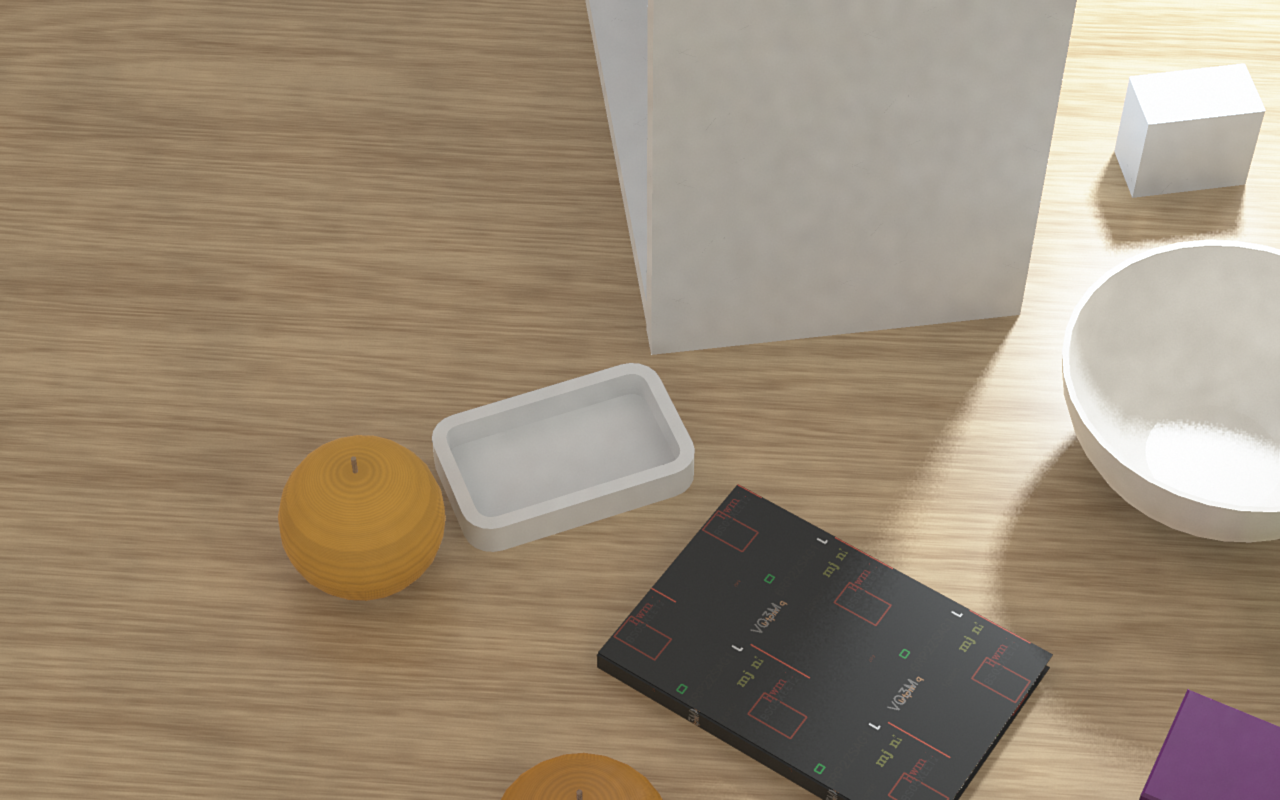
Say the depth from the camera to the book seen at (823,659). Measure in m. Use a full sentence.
The distance between the lens and the book seen at (823,659) is 1.21 m.

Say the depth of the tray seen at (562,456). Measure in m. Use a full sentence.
The distance between the lens and the tray seen at (562,456) is 1.30 m.

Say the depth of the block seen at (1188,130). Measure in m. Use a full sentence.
The distance between the lens and the block seen at (1188,130) is 1.38 m.

